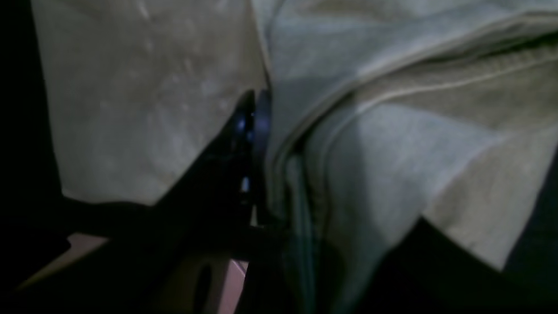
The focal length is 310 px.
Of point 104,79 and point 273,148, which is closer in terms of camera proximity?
point 273,148

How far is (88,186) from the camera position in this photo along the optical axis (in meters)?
0.20

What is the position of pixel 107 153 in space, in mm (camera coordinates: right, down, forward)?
(-104, -2, 190)

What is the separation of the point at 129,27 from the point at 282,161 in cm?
12.8

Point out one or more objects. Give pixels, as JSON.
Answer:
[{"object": "T-shirt", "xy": [401, 65]}]

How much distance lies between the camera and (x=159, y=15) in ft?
0.51

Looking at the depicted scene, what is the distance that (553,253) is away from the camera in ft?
0.60

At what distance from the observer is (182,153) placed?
18.0 cm

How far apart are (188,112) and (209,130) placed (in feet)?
0.05

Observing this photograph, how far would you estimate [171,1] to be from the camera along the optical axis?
153 mm

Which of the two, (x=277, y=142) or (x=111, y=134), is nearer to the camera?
(x=277, y=142)

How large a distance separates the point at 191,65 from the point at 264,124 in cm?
9.3

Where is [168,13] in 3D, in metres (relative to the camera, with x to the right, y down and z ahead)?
(-0.056, -0.073, 0.156)

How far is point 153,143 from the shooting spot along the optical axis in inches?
7.17

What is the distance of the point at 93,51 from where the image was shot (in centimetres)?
17.1

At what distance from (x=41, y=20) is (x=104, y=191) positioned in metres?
0.11

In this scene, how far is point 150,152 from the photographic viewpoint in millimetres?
184
